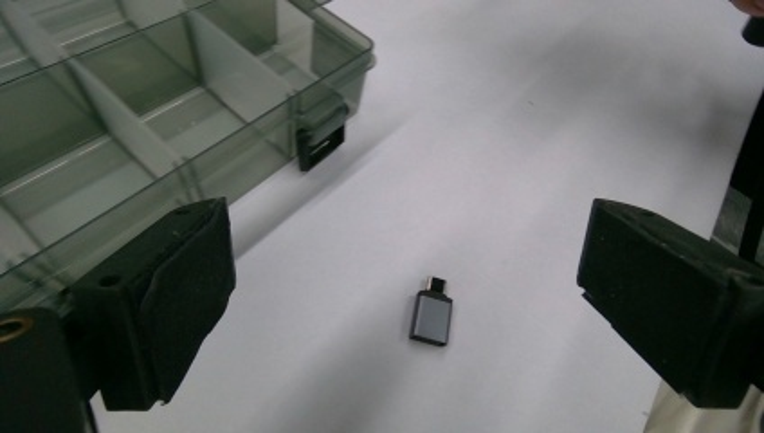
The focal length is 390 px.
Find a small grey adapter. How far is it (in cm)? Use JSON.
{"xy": [431, 313], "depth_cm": 15.1}
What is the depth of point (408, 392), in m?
0.141
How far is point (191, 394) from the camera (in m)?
0.128
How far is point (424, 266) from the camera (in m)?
0.168
